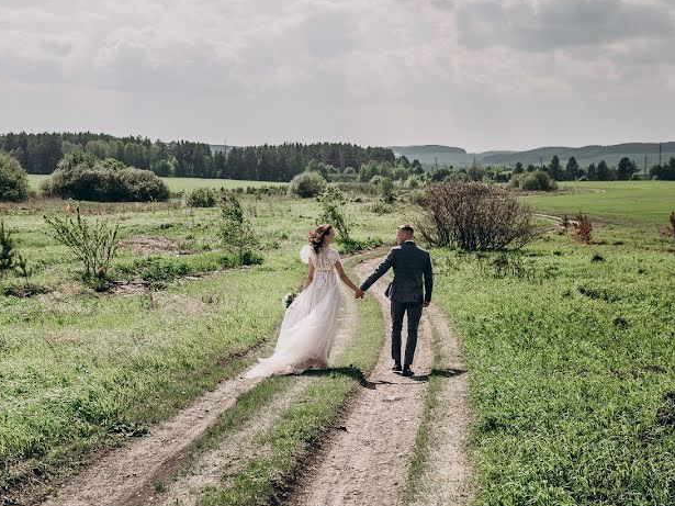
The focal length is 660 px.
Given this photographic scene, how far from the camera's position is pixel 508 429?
949 cm

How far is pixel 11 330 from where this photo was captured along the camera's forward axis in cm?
1585

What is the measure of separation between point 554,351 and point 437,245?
2496 cm

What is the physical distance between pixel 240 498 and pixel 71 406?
4.25 meters

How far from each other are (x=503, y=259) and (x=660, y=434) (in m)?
20.3

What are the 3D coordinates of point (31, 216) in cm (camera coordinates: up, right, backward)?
(313, -2655, -5760)

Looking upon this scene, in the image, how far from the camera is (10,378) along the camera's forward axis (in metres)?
12.0

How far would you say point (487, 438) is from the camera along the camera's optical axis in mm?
9254

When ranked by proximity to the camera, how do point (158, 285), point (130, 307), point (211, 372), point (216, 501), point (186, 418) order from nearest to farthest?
point (216, 501) → point (186, 418) → point (211, 372) → point (130, 307) → point (158, 285)

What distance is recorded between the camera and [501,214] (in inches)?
1436

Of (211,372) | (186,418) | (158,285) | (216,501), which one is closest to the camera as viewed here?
(216,501)

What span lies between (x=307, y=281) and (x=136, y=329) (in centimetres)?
505

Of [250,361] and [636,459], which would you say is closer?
[636,459]

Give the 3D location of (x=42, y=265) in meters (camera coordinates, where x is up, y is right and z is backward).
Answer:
(-0.52, -12.48, -28.06)

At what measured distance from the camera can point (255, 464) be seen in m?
8.52

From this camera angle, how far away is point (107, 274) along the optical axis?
24869 millimetres

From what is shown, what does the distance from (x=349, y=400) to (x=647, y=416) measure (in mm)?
4651

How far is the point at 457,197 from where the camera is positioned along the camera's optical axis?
3662 centimetres

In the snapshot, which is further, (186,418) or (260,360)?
(260,360)

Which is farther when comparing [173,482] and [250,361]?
[250,361]

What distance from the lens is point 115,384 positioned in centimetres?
1193

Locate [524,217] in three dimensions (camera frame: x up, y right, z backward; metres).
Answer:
(2.02, 10.76, -37.93)

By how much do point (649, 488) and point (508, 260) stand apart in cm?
2346
